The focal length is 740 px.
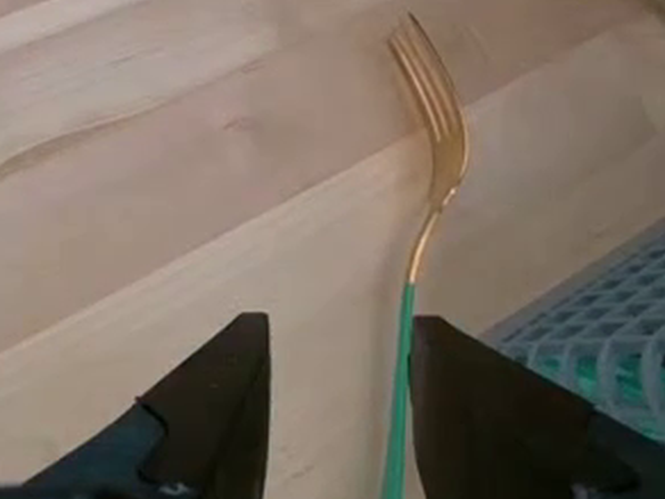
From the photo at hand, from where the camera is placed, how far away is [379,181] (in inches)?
10.37

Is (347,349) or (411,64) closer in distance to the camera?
(347,349)

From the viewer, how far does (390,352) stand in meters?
0.255

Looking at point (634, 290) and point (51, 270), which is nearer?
point (51, 270)

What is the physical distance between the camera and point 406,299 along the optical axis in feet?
0.850

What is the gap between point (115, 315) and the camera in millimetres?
221

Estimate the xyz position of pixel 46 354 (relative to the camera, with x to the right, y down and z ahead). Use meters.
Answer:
(-0.085, 0.031, 0.212)

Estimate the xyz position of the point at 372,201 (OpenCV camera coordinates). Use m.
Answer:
(0.013, -0.017, 0.261)

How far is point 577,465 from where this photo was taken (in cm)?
6.5

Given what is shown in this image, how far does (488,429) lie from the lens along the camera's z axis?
77 mm

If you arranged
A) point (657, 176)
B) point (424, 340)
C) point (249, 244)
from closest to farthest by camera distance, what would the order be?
point (424, 340)
point (249, 244)
point (657, 176)

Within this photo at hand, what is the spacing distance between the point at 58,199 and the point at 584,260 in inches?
7.66

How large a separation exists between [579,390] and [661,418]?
0.027 meters

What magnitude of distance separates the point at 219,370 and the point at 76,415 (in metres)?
0.148

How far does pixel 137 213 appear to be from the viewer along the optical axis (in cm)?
22.9

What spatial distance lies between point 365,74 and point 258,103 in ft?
0.142

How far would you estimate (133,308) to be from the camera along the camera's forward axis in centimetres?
22.4

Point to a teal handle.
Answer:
[399,388]
